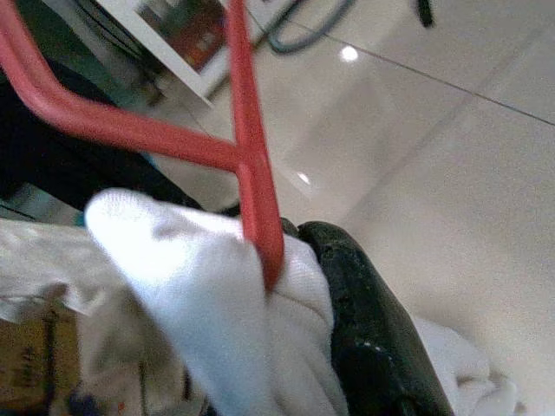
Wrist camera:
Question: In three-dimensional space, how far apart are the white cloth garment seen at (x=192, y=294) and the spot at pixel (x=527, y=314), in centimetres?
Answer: The distance is about 67 centimetres.

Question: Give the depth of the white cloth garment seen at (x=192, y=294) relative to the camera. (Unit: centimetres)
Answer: The white cloth garment seen at (x=192, y=294) sits about 7 centimetres away.

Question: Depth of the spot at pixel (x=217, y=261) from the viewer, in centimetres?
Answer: Somewhere near 7 centimetres.

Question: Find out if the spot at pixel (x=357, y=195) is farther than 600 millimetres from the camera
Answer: Yes.

